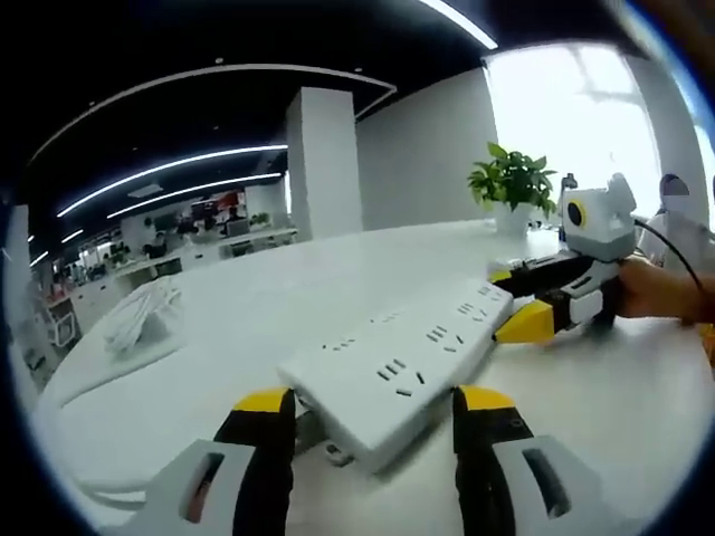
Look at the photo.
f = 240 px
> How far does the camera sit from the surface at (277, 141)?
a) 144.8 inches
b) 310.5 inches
a
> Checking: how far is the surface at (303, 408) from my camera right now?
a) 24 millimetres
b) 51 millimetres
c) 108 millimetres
c
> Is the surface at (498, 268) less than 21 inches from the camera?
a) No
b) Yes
b
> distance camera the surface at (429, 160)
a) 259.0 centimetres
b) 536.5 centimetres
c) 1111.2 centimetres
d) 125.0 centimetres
a
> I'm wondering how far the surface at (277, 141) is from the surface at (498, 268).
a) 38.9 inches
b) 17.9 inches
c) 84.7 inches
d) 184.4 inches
d
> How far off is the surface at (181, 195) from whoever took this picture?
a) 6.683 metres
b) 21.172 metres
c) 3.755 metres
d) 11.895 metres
c
